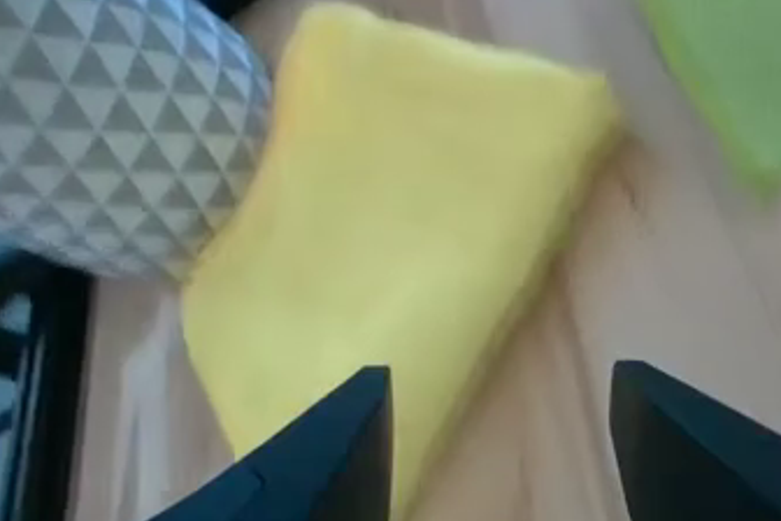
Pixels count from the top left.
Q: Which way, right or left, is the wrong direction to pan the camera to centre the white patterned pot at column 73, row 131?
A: Right
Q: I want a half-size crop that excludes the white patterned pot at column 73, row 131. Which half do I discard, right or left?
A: Left
